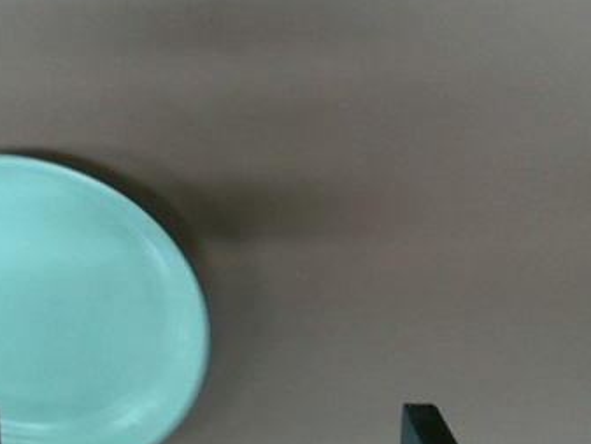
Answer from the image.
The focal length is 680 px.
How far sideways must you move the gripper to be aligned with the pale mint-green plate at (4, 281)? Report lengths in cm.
11.9 cm left

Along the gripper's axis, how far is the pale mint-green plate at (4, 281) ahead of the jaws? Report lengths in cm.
19.7 cm

